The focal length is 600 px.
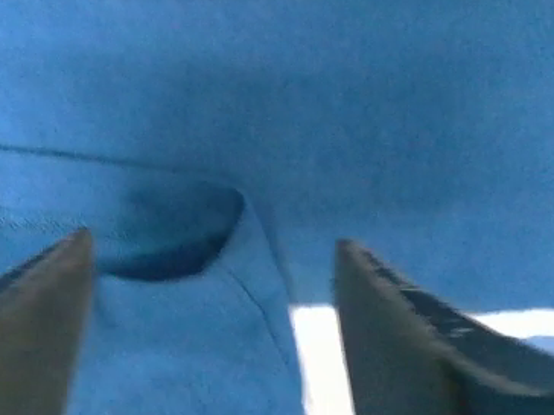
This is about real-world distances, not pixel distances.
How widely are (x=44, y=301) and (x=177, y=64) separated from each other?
73mm

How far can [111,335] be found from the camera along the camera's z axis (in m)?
0.188

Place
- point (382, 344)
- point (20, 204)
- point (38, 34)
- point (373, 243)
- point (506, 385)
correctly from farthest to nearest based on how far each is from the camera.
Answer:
point (373, 243)
point (20, 204)
point (38, 34)
point (382, 344)
point (506, 385)

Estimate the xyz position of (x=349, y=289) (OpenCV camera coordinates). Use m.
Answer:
(0.017, 0.019, 0.142)

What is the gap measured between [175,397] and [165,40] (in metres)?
0.119

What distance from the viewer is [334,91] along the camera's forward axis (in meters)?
0.166

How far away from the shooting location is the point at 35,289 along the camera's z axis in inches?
4.34

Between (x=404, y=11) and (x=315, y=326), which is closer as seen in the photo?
(x=404, y=11)

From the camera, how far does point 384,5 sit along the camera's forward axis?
15.7 cm

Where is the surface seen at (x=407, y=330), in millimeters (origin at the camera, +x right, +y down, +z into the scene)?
(20, 19, 95)

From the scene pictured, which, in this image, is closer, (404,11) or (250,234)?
(404,11)

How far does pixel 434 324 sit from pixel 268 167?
89 mm

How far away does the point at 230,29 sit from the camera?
155 millimetres

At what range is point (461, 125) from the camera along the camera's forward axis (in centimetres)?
17.6

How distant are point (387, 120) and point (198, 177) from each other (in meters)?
0.057

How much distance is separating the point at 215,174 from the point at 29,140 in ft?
0.174

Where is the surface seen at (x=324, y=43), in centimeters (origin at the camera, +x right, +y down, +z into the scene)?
(1.3, -4.4, 16.0)

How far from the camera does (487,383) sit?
66mm

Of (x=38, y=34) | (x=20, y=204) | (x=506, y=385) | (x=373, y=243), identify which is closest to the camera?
(x=506, y=385)

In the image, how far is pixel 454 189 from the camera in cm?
18.5

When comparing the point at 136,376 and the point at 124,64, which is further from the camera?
the point at 136,376

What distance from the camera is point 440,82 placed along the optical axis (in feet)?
0.556
